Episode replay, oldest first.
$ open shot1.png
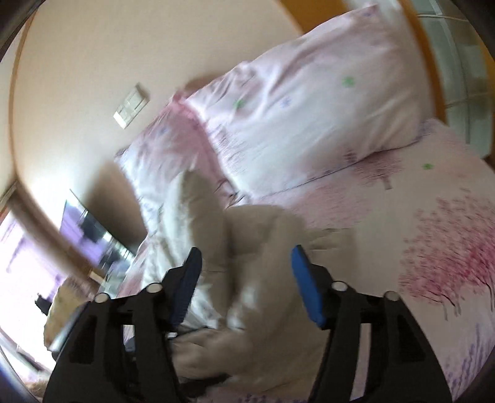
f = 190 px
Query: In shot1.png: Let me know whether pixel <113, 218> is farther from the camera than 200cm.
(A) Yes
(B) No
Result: B
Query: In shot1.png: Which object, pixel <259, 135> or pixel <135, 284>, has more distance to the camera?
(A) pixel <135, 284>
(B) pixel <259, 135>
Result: A
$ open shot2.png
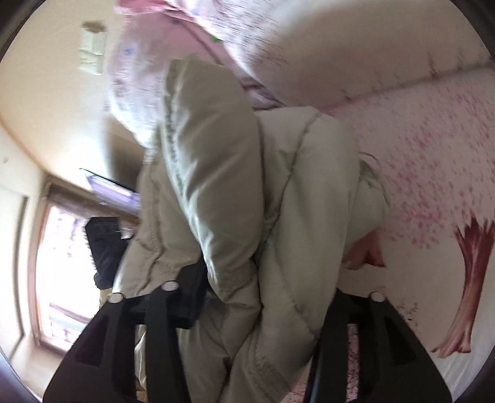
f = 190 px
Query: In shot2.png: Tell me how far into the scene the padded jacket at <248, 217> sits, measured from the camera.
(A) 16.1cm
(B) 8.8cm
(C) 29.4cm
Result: B
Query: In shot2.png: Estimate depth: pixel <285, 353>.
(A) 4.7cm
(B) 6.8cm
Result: B
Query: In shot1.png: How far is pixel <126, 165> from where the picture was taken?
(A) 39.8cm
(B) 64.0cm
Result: B
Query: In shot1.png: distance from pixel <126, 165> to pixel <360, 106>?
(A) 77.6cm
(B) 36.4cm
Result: A
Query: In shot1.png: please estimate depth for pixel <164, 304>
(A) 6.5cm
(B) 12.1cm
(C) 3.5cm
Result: A
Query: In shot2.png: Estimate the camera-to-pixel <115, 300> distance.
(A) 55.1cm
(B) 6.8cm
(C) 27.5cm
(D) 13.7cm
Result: B
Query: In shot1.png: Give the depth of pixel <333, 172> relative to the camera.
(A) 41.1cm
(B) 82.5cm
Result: A
